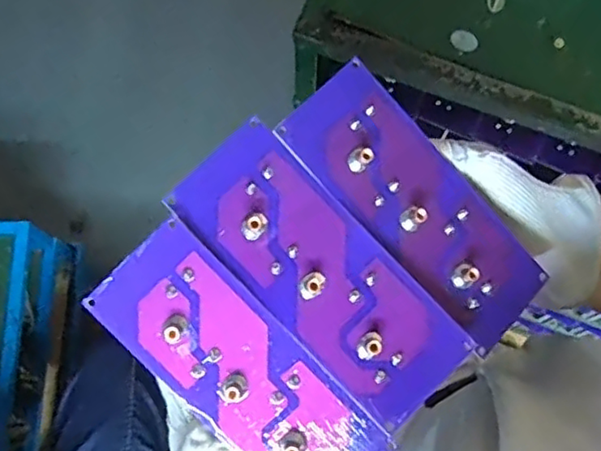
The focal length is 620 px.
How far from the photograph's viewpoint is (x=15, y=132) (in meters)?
1.659

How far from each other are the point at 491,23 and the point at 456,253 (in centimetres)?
28.4

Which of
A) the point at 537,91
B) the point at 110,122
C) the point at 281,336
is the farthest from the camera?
the point at 110,122

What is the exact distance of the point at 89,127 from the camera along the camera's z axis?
1.677 m

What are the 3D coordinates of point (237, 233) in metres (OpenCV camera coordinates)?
(-0.027, 0.003, 0.264)

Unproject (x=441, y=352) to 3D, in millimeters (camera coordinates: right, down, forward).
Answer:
(60, 54, 266)

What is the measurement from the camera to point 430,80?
475 mm

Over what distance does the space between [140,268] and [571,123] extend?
1.153ft

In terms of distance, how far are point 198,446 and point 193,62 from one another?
1557mm

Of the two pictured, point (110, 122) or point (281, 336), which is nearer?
point (281, 336)

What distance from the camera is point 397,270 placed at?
268 millimetres

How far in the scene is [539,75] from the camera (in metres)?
0.480

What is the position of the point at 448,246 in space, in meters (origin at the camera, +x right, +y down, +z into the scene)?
(0.067, 0.009, 0.282)

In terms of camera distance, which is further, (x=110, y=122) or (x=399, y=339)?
(x=110, y=122)

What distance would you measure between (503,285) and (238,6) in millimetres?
1528

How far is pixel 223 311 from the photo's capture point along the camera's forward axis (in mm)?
261

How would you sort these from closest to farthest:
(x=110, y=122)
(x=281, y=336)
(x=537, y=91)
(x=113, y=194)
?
1. (x=281, y=336)
2. (x=537, y=91)
3. (x=113, y=194)
4. (x=110, y=122)

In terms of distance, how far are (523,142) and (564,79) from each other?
0.213ft

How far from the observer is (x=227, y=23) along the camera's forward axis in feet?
5.528

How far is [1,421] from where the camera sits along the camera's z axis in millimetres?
981

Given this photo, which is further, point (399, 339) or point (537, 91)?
point (537, 91)

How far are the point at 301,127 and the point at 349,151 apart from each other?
23mm

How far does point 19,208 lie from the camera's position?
1396 millimetres
